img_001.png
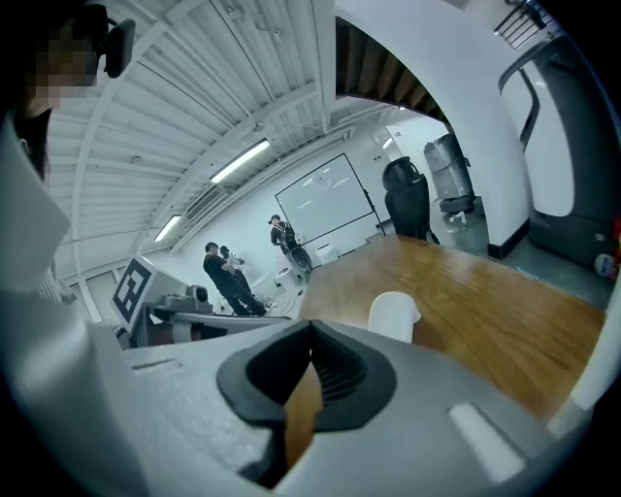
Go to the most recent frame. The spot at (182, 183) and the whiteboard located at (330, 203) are 2.55 metres apart.
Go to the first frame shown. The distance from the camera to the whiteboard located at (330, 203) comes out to 2.02 metres.
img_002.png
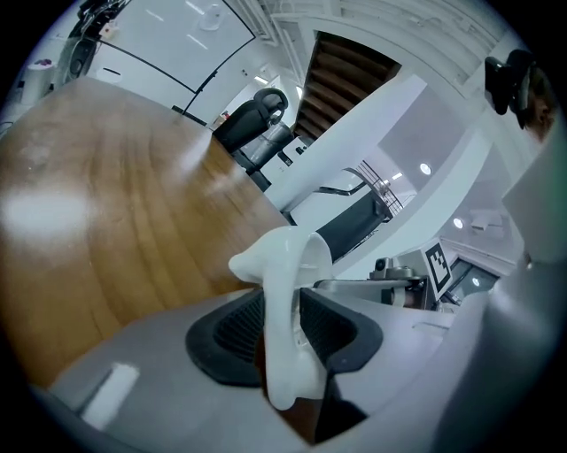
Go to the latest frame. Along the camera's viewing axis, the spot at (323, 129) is 2.20 metres out.
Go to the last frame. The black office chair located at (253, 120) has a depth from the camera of 0.61 metres.
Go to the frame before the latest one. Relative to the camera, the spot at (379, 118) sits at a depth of 2.65 metres.
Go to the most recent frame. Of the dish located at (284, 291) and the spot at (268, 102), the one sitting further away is the spot at (268, 102).
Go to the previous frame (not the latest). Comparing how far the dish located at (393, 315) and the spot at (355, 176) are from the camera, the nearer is the dish located at (393, 315).
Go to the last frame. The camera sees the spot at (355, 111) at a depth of 0.84 metres.
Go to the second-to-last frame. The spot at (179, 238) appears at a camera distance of 3.53 metres.
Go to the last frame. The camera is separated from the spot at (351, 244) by 1.17 metres.
